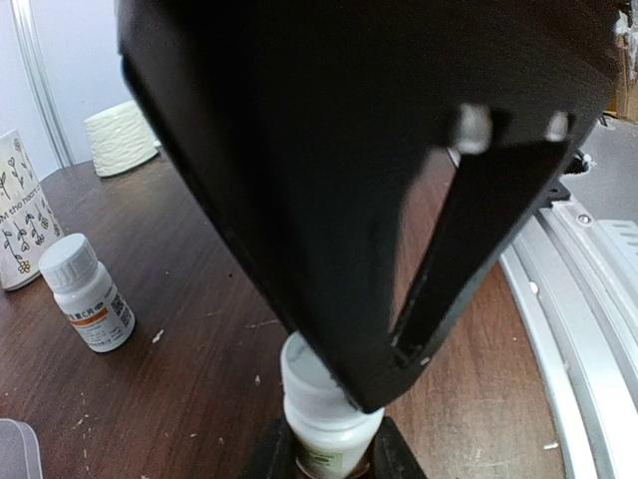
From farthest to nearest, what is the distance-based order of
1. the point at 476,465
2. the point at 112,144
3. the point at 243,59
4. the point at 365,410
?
the point at 112,144
the point at 476,465
the point at 365,410
the point at 243,59

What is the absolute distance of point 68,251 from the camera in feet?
0.409

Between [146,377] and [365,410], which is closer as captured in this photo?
[365,410]

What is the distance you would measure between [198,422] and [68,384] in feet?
0.284

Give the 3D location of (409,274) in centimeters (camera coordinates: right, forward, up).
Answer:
(4.3, 17.6, -1.3)

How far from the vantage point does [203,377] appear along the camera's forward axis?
13.5 centimetres

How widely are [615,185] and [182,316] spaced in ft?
1.188

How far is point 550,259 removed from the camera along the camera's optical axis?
168 millimetres

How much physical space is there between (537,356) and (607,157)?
31.4 centimetres

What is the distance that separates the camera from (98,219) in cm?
28.5

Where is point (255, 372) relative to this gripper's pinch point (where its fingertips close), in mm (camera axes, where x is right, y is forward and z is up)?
(-32, 43, 0)

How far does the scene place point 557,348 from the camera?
0.122 m

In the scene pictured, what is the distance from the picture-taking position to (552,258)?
6.62 inches

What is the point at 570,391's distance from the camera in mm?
104

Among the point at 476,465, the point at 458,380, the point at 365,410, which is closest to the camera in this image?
the point at 365,410

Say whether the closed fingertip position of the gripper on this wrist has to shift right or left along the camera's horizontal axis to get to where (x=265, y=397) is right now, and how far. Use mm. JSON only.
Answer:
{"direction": "left", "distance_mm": 27}

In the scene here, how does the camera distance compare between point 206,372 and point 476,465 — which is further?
point 206,372

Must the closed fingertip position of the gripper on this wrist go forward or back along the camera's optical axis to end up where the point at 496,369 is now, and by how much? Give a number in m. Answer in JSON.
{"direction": "forward", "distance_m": 0.028}

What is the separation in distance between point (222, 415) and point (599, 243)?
0.235m

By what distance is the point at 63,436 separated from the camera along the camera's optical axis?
10.6 cm

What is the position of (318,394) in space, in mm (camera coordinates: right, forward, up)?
(-2, 67, -31)

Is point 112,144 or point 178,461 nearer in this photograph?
point 178,461

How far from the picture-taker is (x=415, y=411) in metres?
0.113

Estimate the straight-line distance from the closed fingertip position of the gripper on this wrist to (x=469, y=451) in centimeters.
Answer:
5.2

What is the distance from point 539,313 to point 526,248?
53mm

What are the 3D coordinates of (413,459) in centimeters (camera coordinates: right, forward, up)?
(1.9, 6.4, -4.7)

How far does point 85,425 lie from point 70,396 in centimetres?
2.3
